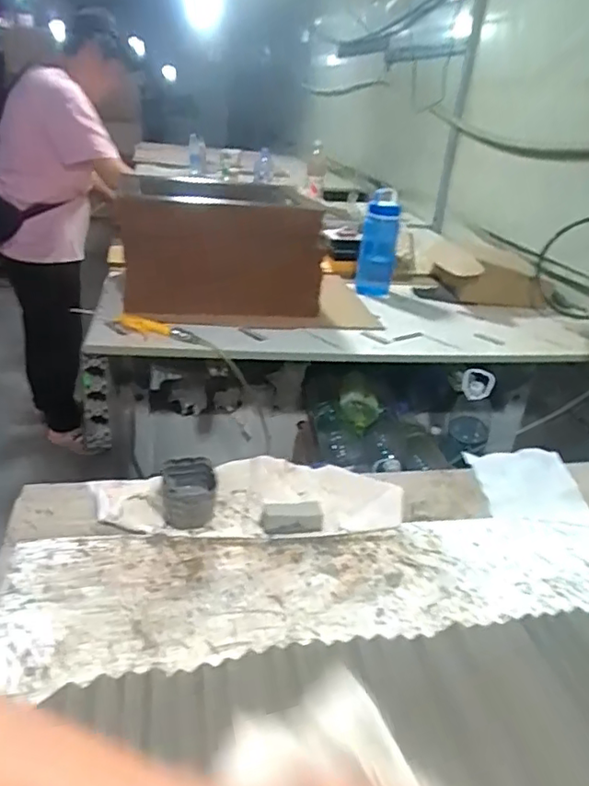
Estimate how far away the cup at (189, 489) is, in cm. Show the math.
Edges: (189, 457), (189, 530)
Real span ≈ 8.6 cm
Apparent span = 530 − 457 = 73 px
Focal length ≈ 580 px
Distance from the camera = focal length × real span / apparent span = 580 × 8.6 / 73 = 68.3 cm
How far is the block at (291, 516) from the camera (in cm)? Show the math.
Edges: (260, 520), (323, 516)
Real span ≈ 7.5 cm
Apparent span = √((323 − 260)² + (520 − 516)²) = 63 px
Distance from the camera = focal length × real span / apparent span = 580 × 7.5 / 63 = 69.0 cm
